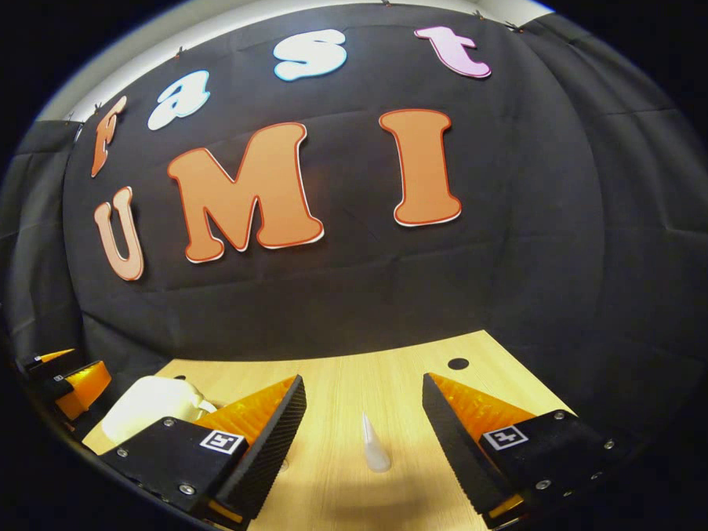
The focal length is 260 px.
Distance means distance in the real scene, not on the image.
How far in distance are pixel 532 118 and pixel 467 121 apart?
0.234m

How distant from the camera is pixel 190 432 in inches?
2.36

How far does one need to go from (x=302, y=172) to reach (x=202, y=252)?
12.93 inches

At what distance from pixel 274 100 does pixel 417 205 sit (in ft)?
1.437

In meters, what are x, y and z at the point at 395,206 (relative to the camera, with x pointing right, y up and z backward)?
(0.094, 0.151, -0.553)

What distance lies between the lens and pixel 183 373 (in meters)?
0.650

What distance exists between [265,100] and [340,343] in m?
0.743

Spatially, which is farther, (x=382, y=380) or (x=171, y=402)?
(x=382, y=380)

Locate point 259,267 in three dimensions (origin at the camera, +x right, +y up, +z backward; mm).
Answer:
(-228, -6, -581)

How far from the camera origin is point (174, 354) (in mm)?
690

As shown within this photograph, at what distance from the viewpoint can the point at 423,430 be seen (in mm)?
364

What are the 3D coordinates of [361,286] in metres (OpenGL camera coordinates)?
(0.019, -0.059, -0.621)

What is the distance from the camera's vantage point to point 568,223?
1.611 feet

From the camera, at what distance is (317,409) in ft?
1.588

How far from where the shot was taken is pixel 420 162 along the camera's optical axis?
519 millimetres

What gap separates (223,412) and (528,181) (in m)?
0.794

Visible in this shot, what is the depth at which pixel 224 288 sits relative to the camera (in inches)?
23.55

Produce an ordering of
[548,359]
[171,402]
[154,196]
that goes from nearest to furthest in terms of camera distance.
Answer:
1. [171,402]
2. [154,196]
3. [548,359]

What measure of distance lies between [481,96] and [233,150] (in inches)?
25.60

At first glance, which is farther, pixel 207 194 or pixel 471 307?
pixel 471 307

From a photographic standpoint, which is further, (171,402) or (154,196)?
(154,196)

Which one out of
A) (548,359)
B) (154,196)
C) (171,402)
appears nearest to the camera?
(171,402)

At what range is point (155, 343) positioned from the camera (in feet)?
2.175
